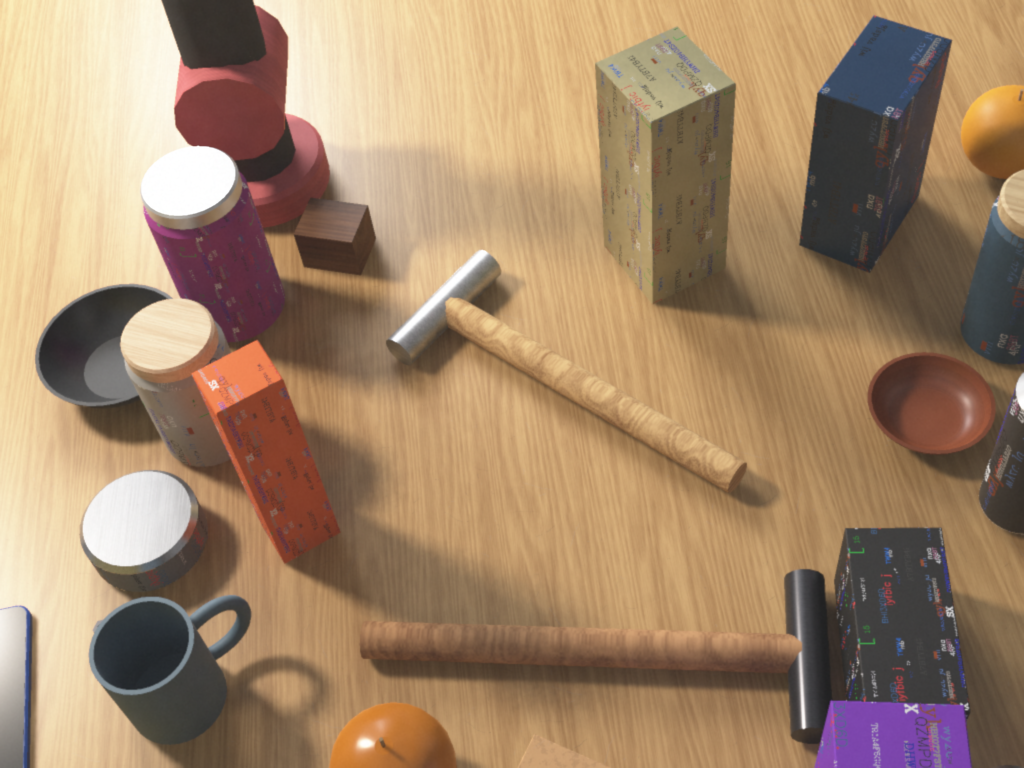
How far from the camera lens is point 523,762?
82.1cm

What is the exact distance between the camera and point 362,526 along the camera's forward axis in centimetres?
99.3

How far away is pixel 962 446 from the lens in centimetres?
96.3

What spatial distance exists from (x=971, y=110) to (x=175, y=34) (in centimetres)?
63.1

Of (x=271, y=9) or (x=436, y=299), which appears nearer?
(x=436, y=299)

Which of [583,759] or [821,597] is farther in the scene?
[821,597]

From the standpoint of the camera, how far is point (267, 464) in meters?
0.890

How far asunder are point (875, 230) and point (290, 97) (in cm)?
54.9

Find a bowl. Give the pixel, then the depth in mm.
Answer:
(931, 403), 1007 mm

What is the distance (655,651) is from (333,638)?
0.221m

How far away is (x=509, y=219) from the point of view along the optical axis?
1.157m

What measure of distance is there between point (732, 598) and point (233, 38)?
554mm

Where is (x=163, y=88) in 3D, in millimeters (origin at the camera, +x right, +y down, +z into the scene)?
(-327, -277, 1294)

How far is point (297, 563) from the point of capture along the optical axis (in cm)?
98.0

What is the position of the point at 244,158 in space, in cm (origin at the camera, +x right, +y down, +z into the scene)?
(-21.7, -18.3, 111.9)

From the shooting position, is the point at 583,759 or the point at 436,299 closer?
the point at 583,759

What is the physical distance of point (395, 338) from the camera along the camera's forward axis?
3.473ft

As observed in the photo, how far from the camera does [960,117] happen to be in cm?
118.1
